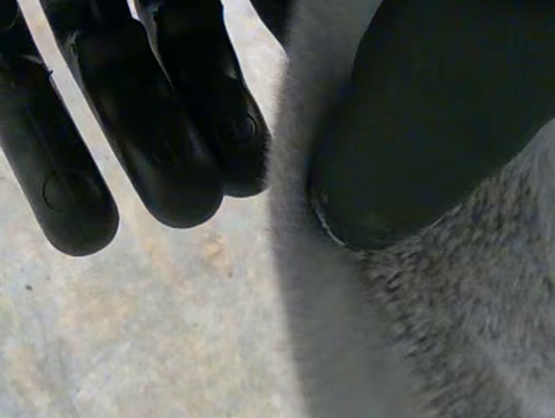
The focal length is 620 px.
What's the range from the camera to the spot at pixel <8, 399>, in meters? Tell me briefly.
About 0.643 metres from the camera.
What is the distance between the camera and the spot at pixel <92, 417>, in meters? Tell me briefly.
About 0.650 metres from the camera.
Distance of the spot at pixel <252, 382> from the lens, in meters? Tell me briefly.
0.674 metres or so.
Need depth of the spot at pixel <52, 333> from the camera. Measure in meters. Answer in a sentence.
The spot at pixel <52, 333> sits about 0.658 metres away.
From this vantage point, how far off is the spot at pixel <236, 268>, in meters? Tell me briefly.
Approximately 0.689 metres.
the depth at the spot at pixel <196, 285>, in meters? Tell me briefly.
0.682 metres, roughly.
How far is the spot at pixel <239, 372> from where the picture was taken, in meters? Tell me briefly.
Roughly 0.674 metres from the viewpoint.
